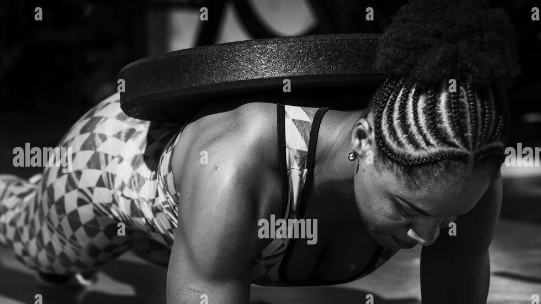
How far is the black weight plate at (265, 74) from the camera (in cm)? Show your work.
Edge pixels: (118, 90), (376, 64)
Real span ≈ 35.1 cm
Span in the image = sqrt((376 - 118)^2 + (90 - 64)^2) = 259 px
Focal length ≈ 1000 px
Depth = focal length * real span / span in the image = 1000 * 35.1 / 259 = 135.5 cm
